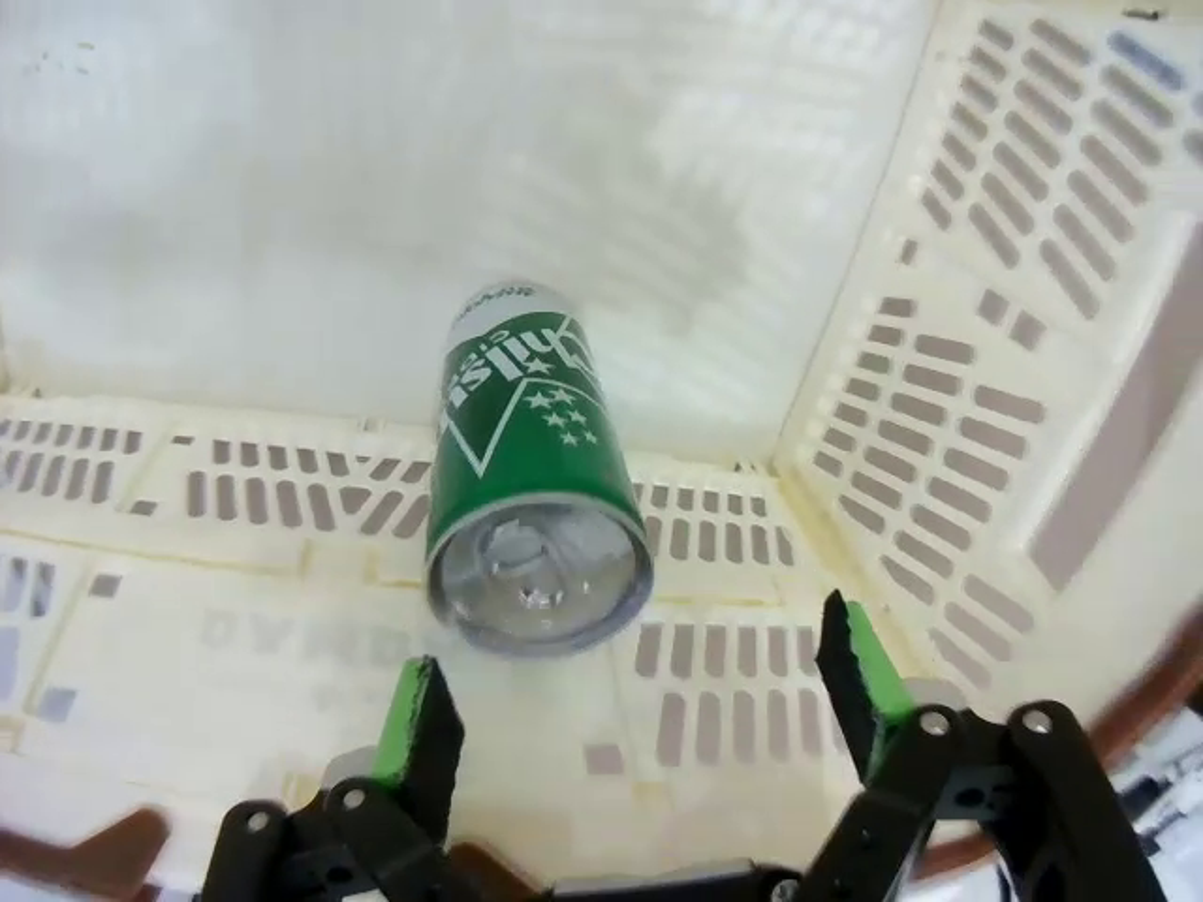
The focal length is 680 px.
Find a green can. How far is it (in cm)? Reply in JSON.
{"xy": [531, 493], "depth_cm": 14.5}
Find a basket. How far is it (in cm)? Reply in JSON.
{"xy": [284, 209], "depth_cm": 21.2}
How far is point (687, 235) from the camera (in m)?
0.243
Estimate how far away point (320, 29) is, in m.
0.179
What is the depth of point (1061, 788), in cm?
7.4
